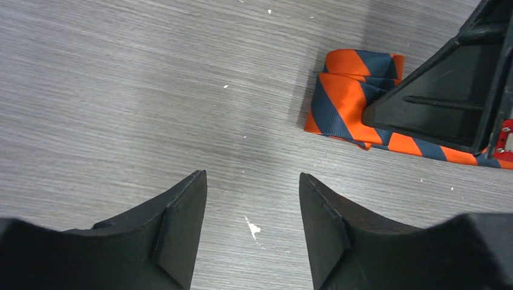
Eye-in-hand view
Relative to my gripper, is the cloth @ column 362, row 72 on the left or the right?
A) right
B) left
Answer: A
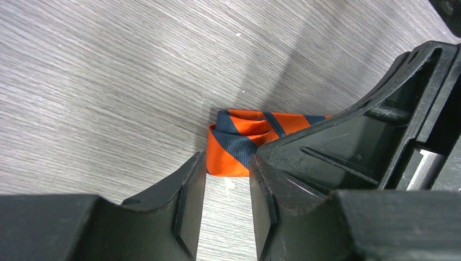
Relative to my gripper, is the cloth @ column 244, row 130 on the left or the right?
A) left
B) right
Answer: B
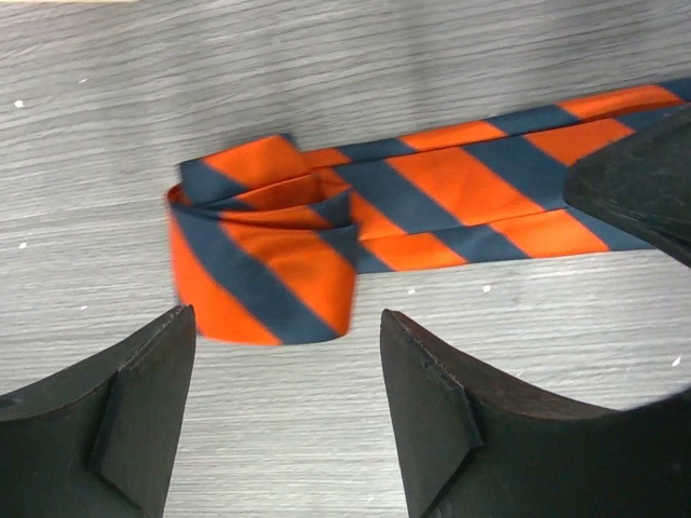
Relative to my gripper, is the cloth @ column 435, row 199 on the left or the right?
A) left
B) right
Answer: B
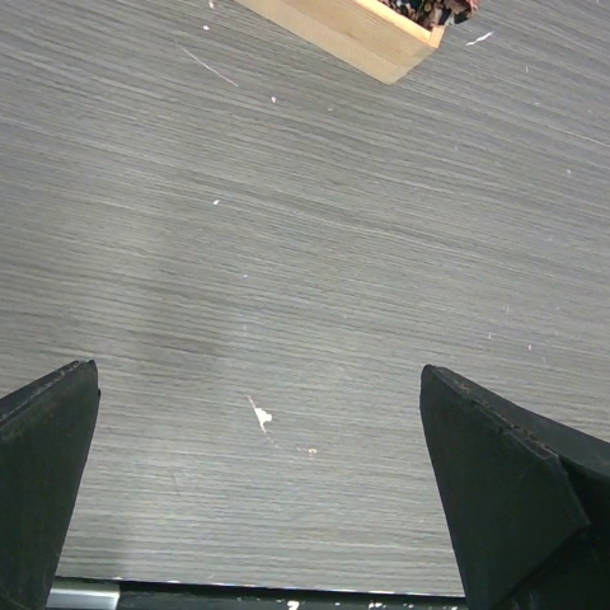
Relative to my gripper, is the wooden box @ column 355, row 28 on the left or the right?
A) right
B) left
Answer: A
